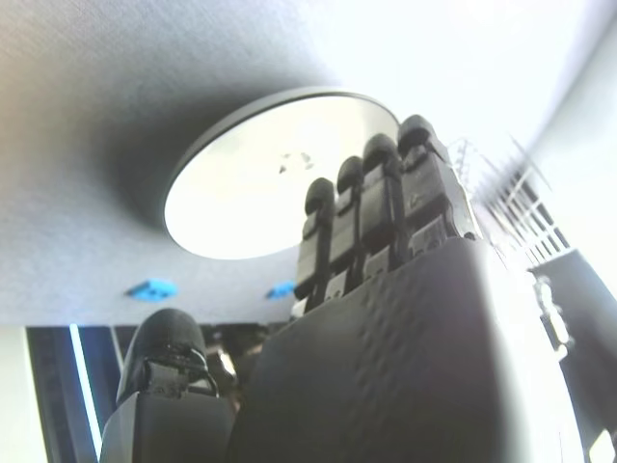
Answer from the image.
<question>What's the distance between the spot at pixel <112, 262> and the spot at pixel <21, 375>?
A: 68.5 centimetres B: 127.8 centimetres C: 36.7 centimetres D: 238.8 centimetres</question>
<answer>C</answer>
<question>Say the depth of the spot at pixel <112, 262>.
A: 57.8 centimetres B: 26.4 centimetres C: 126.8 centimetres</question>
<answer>B</answer>
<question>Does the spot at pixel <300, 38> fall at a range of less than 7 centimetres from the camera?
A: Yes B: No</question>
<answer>B</answer>
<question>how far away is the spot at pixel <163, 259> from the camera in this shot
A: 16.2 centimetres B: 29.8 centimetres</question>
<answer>B</answer>
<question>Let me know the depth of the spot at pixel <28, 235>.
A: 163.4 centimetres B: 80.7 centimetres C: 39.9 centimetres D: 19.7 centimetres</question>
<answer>D</answer>
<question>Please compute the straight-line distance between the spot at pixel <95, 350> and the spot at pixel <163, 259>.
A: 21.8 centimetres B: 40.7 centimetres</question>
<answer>B</answer>
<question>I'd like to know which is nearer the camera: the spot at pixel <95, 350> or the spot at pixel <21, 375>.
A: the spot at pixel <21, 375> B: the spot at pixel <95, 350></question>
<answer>A</answer>
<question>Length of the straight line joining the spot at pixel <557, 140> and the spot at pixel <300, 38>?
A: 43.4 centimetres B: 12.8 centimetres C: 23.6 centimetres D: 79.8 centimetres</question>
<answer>A</answer>
